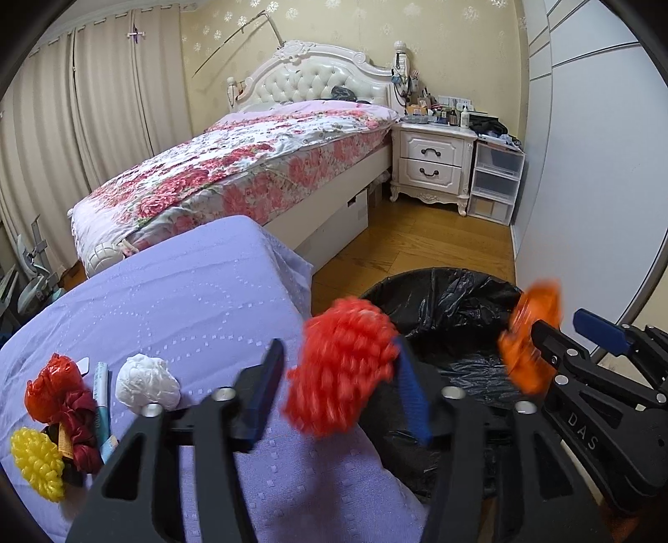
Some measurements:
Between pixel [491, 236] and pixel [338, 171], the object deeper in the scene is pixel [491, 236].
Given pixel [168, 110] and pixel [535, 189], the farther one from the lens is pixel [168, 110].
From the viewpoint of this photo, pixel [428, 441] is 2.4 in away.
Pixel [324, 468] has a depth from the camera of 4.2 in.
